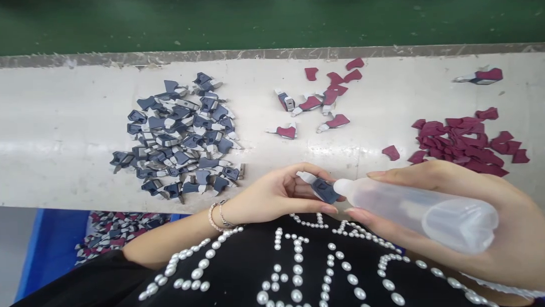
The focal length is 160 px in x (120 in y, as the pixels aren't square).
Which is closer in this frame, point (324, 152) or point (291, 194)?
point (291, 194)

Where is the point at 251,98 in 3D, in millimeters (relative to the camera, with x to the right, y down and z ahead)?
(-40, -144, 310)

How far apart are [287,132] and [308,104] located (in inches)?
3.08

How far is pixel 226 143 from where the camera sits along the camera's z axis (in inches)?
11.66

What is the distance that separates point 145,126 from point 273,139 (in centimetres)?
24.1

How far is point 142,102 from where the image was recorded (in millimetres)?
306

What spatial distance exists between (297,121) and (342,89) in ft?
0.38

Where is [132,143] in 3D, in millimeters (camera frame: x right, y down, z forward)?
(-301, -30, 337)

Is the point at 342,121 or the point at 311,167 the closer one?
the point at 311,167

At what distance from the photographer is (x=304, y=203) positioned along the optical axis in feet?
0.56

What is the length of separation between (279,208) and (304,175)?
5.5 centimetres

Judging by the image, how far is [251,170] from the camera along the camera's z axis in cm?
30.7

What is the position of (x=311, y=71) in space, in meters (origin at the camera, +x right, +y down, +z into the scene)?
(0.075, -0.205, 0.299)

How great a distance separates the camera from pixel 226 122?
29.8cm

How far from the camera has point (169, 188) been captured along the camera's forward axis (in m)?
0.30

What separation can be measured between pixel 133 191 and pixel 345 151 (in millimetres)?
444

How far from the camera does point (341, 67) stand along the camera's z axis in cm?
29.8

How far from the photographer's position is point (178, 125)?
0.930ft

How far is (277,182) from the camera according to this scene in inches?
7.18

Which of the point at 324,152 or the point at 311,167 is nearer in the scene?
the point at 311,167

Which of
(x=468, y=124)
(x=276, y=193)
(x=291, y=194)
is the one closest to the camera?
(x=276, y=193)

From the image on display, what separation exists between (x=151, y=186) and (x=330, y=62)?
470 millimetres

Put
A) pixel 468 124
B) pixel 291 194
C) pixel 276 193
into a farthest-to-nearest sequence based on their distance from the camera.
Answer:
pixel 468 124 → pixel 291 194 → pixel 276 193
